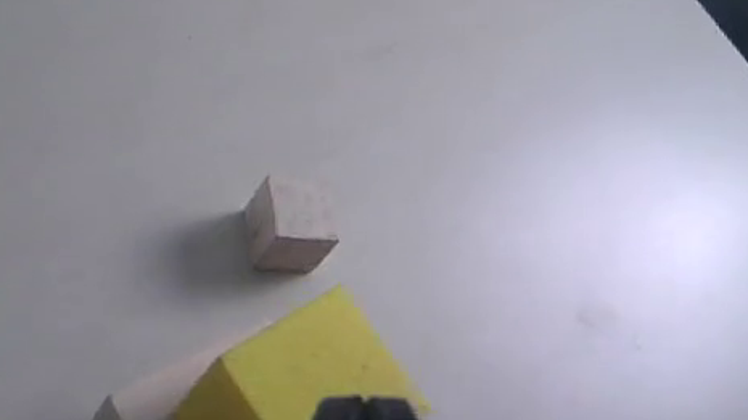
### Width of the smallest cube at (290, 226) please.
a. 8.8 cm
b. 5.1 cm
b

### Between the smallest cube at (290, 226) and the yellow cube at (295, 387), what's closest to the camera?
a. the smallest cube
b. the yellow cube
b

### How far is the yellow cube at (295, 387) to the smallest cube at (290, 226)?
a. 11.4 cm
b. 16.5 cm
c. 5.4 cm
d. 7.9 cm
b

